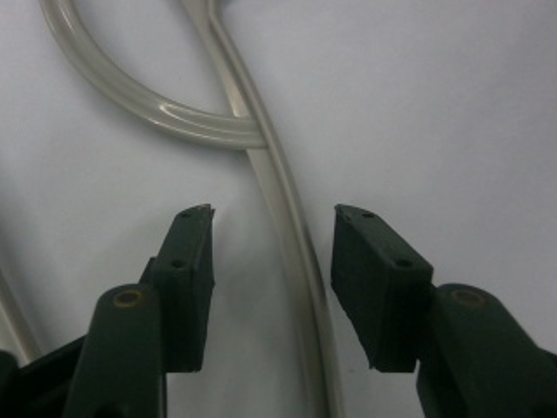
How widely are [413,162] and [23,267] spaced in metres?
0.112

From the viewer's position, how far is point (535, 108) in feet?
0.417

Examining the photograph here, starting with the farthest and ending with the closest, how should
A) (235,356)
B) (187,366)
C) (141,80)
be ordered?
1. (141,80)
2. (235,356)
3. (187,366)

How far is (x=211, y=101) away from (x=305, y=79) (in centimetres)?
3.0

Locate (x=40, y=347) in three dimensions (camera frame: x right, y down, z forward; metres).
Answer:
(-0.061, 0.035, 0.090)

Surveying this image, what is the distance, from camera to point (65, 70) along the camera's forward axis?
0.111 meters

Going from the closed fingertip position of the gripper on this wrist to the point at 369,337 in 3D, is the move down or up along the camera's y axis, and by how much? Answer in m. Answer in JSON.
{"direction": "down", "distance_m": 0.018}

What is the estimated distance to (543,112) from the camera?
127mm

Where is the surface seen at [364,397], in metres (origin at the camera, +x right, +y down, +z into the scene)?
(0.021, 0.047, 0.095)

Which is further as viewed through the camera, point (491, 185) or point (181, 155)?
point (491, 185)

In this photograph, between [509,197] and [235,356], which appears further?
[509,197]

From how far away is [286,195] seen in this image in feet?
0.311

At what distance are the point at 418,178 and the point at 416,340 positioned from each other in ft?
0.186

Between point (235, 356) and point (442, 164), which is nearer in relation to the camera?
point (235, 356)

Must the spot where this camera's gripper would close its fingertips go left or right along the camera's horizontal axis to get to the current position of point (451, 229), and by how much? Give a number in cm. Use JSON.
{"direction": "right", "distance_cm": 5.0}

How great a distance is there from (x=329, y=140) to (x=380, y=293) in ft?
0.186

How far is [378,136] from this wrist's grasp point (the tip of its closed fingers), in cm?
4.1

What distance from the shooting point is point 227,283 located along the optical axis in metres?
0.096

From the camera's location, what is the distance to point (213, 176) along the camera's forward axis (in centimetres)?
9.8

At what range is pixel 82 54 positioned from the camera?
0.094 metres

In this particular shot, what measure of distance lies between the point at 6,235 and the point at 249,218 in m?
0.067

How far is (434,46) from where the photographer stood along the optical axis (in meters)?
0.126

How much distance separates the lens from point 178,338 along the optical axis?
0.068 metres

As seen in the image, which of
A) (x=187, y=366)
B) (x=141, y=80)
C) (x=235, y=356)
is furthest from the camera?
(x=141, y=80)

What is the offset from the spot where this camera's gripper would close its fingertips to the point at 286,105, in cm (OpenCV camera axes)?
(0.3, -3.8, 0.2)

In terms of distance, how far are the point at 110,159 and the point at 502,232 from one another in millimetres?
114

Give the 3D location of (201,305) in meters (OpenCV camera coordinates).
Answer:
(-0.015, 0.019, 0.073)
